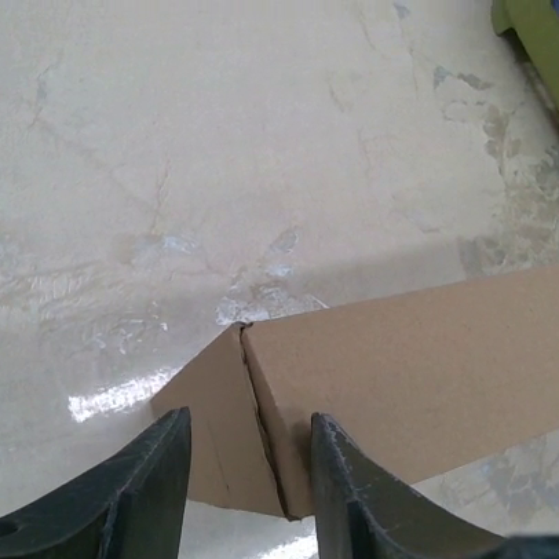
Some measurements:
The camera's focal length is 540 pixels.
fingertips to the box at (477, 358) along approach axis = 4.0 cm
TCP lateral offset to the box at (477, 358) = 7.9 cm to the right
